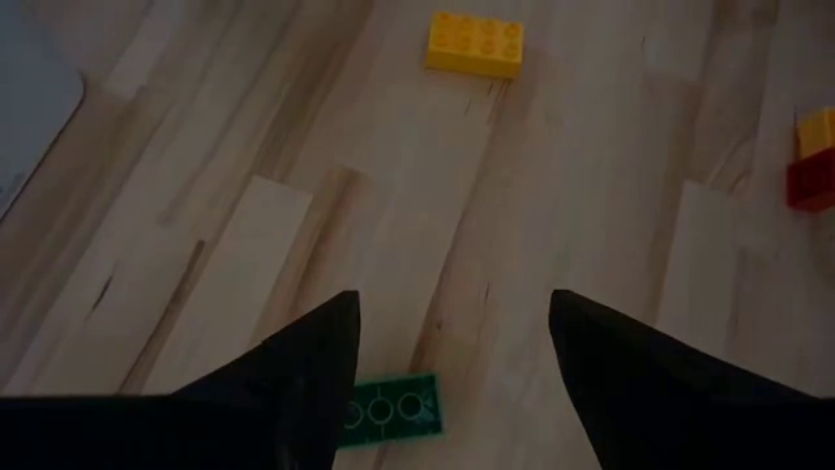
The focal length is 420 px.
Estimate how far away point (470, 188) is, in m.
0.28
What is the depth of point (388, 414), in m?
0.22
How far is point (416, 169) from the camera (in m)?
0.28
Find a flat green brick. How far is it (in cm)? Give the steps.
Pixel: (389, 405)
Endpoints: (383, 377), (392, 440)
Span in pixels = sqrt((392 - 383)^2 + (440 - 377)^2) = 64 px
Real span: about 3.2 cm
Depth = focal length * real span / span in pixels = 420 * 3.2 / 64 = 21.0 cm
